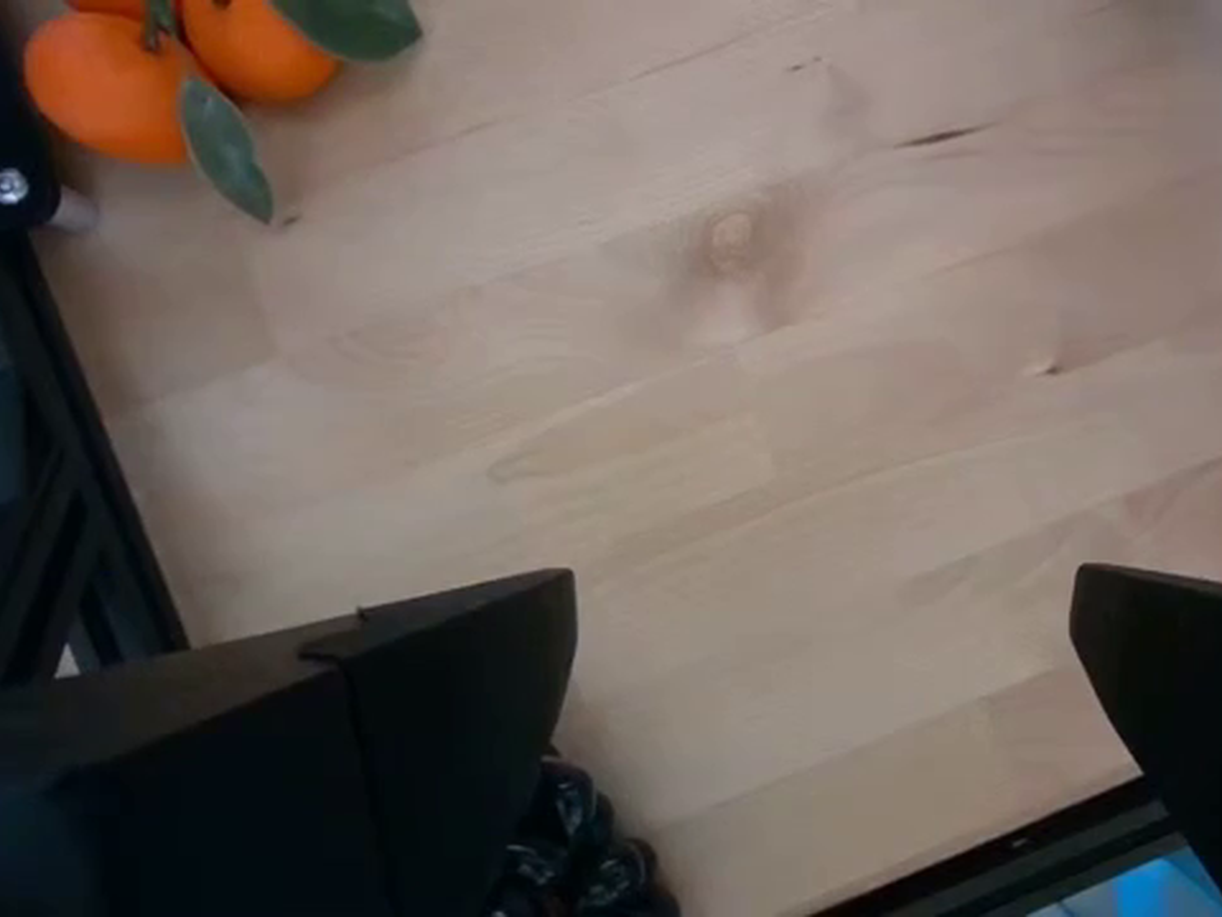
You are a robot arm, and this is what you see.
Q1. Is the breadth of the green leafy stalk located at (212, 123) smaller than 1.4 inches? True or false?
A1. true

